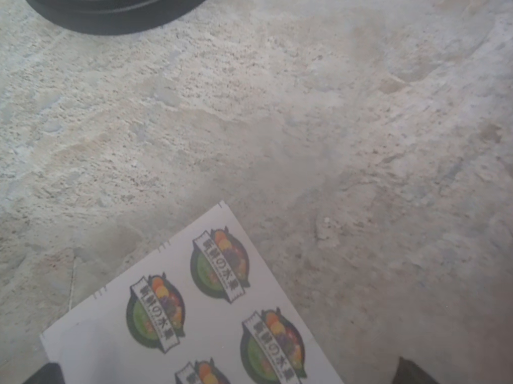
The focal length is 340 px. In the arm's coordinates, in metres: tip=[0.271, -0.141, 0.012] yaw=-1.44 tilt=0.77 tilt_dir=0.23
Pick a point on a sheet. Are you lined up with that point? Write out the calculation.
Sheet: at (208, 350)
Spot straight below the gripper: (230, 368)
Offset right in the picture ≈ -0.006 m
Offset up in the picture ≈ 0.005 m
Picture right, in the arm's axes = (cos(yaw), sin(yaw)) = (cos(-1.44), sin(-1.44)) = (0.130, -0.991)
Picture up, in the arm's axes = (-sin(yaw), cos(yaw)) = (0.991, 0.130)
Move = offset right × picture right + offset up × picture up = -0.006 × (0.130, -0.991) + 0.005 × (0.991, 0.130) = (0.004, 0.007) m
New position = tip + move = (0.271, -0.141) + (0.004, 0.007) = (0.275, -0.134) m
Distance to move = √(0.004² + 0.007²) = 0.008 m
Lined up (within 0.02 m)? 0.008 < 0.02, so yes
